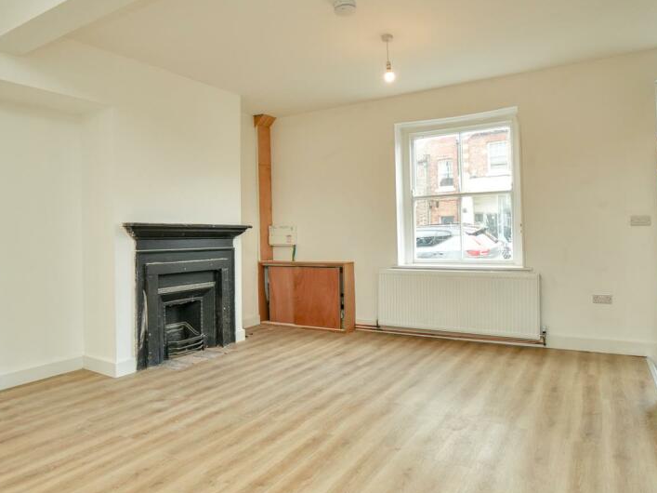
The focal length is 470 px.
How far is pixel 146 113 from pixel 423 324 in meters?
3.72

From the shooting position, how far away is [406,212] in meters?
5.83

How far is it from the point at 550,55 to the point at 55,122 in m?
4.70

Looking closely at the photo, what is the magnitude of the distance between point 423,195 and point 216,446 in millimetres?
3934

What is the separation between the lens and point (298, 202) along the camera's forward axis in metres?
6.48

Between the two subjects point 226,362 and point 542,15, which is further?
point 226,362

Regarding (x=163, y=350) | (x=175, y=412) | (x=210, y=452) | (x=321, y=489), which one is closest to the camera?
(x=321, y=489)

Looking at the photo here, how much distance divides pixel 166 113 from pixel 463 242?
139 inches

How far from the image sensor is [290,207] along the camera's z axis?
6551mm

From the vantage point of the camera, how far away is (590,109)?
15.4ft

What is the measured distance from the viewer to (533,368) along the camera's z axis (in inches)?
165

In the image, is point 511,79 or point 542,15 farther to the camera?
point 511,79

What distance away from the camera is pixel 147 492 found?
7.41ft

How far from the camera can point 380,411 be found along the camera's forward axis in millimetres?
3235

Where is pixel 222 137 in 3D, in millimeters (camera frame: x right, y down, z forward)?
(-1192, -1231, 5272)

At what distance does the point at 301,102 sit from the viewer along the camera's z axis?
232 inches

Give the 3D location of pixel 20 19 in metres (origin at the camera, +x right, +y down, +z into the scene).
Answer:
(-1.99, -1.47, 3.02)

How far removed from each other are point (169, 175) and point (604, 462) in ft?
13.7

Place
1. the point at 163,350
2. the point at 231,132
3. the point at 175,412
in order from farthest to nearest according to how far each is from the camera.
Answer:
1. the point at 231,132
2. the point at 163,350
3. the point at 175,412

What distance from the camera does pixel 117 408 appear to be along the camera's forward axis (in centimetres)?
338

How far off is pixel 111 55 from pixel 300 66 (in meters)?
1.73

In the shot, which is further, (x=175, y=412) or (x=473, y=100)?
(x=473, y=100)

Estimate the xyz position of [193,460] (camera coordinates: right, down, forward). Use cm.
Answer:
(-73, 116, 257)
